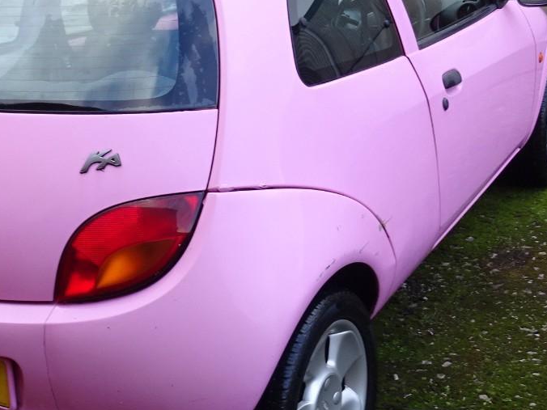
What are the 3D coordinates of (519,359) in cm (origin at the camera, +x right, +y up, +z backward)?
(87, -54, -327)

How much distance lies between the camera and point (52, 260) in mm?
2085

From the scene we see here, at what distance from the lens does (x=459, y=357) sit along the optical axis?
3.30 meters

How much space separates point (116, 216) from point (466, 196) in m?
1.81

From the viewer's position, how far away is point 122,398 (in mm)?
2059

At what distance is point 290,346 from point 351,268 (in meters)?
0.38

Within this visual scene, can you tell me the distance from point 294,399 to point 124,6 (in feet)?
3.65

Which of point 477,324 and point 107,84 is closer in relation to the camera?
point 107,84

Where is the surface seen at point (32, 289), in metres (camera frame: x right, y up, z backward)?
(-0.56, -0.20, -2.11)

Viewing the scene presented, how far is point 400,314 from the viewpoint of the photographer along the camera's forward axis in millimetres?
3620

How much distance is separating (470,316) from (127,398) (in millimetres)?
1874

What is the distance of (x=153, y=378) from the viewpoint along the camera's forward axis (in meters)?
2.04

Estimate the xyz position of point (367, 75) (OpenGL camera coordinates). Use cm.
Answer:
(28, 39, -278)

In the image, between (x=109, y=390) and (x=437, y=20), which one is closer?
(x=109, y=390)

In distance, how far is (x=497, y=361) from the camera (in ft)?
10.7

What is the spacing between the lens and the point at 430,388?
10.2ft

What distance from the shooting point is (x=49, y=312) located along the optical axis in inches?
81.7

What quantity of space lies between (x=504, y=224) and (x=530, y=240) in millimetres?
214

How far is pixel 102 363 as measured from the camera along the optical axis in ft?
6.69

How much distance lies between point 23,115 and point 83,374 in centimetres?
67

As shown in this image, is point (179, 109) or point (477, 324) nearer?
point (179, 109)
